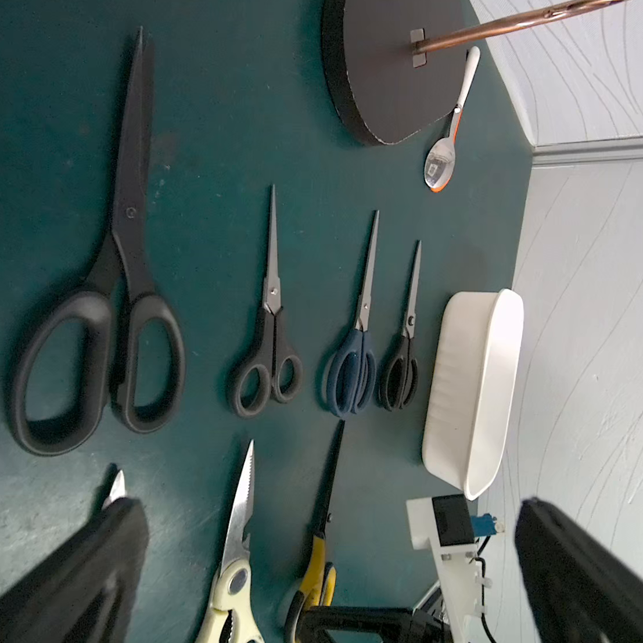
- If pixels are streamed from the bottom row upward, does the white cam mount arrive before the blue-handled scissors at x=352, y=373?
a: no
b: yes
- b
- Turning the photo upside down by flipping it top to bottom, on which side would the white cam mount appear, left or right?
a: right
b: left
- a
